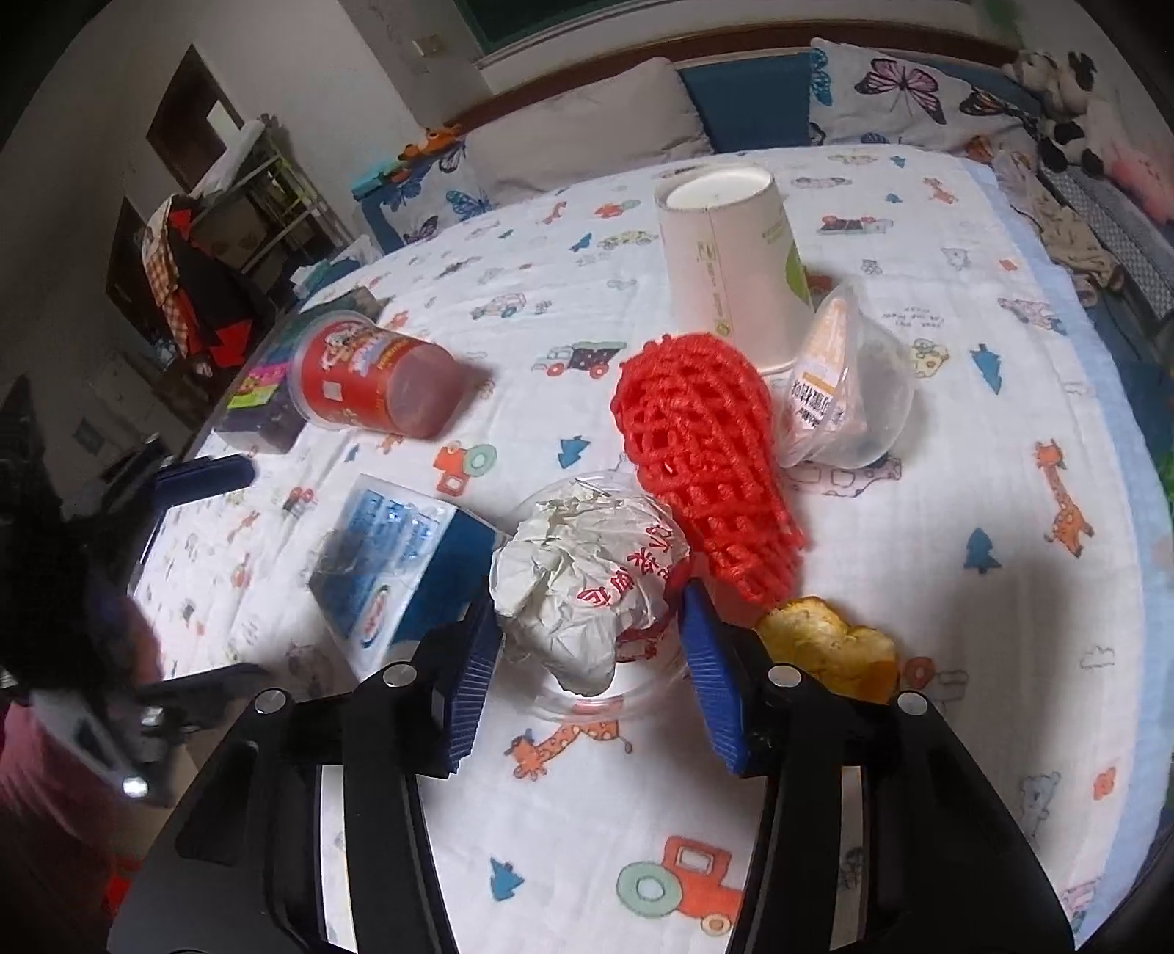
Operator: Measuring x from the photo's centre, increasing to the left, is the orange peel's horizontal error positive or negative?
Robot: Negative
Operator: If a grayscale depth render shows close things white and distant things black, which would be whiter, the upturned paper cup or the orange peel?
Robot: The orange peel
Operator: Horizontally speaking, is the orange peel between the crumpled white paper wrapper and the right edge of the image?
Robot: Yes
